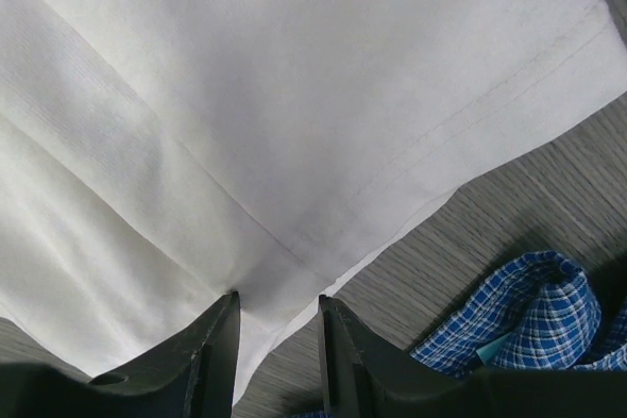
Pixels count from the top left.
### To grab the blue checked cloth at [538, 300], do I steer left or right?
right

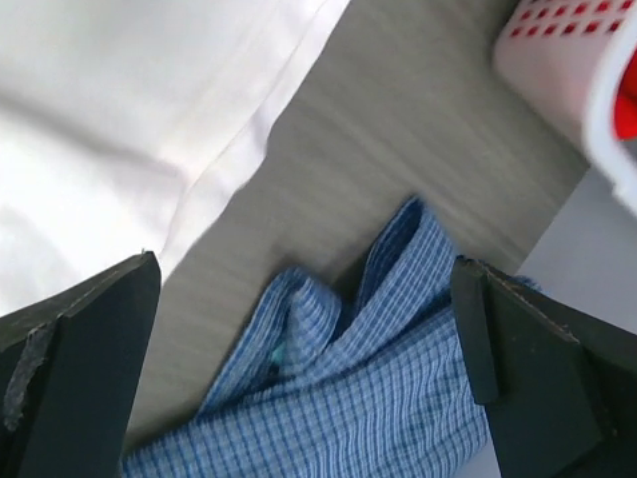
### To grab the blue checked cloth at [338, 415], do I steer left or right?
right

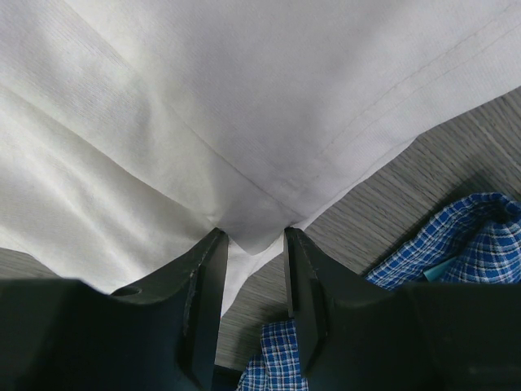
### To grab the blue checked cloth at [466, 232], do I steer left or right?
right

